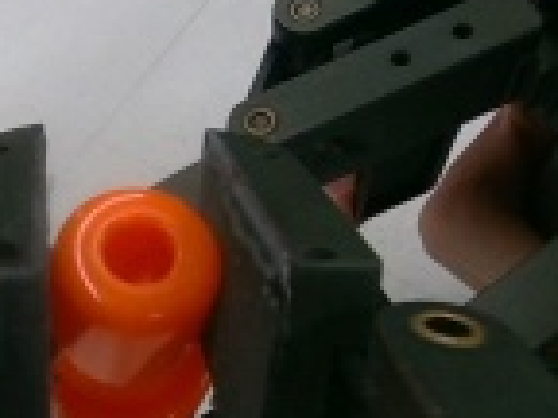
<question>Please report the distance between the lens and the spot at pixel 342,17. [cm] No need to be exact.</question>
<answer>About 14 centimetres.</answer>
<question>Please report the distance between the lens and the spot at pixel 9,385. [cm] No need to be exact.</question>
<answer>About 8 centimetres.</answer>
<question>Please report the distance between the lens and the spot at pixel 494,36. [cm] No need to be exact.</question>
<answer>About 14 centimetres.</answer>
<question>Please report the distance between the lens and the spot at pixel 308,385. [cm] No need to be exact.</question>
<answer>About 9 centimetres.</answer>
